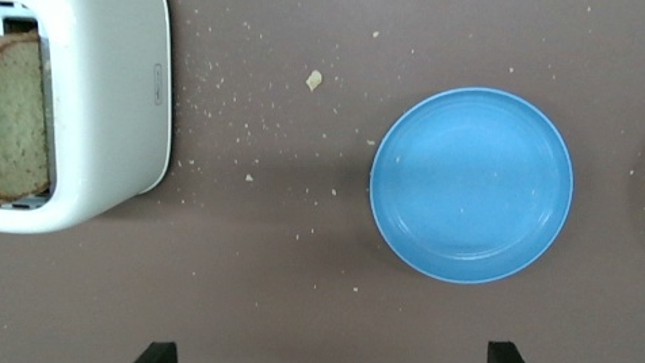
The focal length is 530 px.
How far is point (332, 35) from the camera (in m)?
0.514
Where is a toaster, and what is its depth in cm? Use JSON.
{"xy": [94, 3], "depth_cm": 38.0}
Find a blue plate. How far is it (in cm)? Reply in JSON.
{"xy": [469, 179], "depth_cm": 53.1}
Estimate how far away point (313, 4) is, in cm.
50.8
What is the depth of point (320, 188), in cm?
54.4
